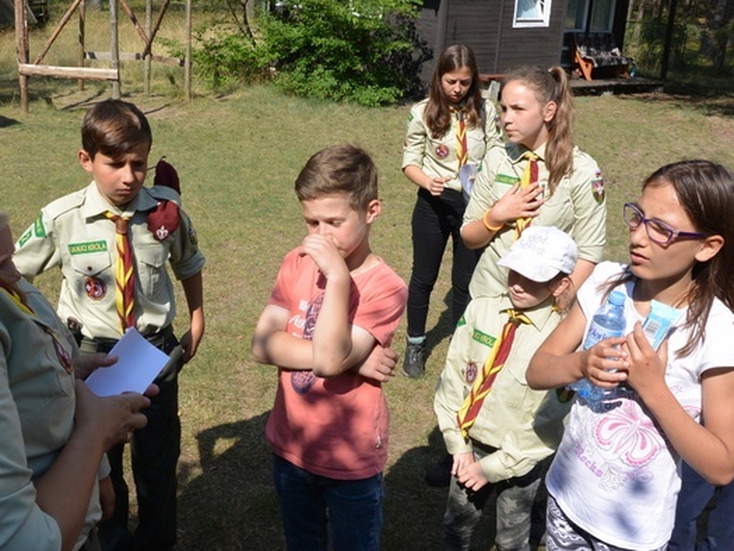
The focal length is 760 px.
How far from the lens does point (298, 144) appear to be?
10834mm

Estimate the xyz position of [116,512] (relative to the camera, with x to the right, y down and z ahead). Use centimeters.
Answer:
(-101, 95, 302)

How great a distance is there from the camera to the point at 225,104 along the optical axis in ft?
42.7

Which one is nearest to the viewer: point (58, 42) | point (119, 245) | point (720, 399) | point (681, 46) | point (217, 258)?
point (720, 399)

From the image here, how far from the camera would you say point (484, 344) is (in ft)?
9.25

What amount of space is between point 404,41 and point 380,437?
1252cm

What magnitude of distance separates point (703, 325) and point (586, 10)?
17.0 m

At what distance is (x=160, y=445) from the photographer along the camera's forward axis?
2.93 metres

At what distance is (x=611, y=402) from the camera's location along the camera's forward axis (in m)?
2.30

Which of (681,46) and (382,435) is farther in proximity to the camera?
(681,46)

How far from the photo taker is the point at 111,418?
1468mm

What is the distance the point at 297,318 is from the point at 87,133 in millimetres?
1036

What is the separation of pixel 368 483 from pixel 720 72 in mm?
21808

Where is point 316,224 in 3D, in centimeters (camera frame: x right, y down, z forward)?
(-16, -16, 235)

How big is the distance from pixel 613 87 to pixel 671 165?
16157 millimetres

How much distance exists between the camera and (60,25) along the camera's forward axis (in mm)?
11773

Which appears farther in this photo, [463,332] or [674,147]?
[674,147]

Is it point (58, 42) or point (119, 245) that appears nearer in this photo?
point (119, 245)

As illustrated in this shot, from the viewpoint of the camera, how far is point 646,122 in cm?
1390

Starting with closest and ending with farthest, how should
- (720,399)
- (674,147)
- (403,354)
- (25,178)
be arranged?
(720,399) → (403,354) → (25,178) → (674,147)

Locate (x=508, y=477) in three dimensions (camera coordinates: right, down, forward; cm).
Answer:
(48, 70, 270)

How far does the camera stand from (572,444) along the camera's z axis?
94.7 inches

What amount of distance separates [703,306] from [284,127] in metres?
10.1
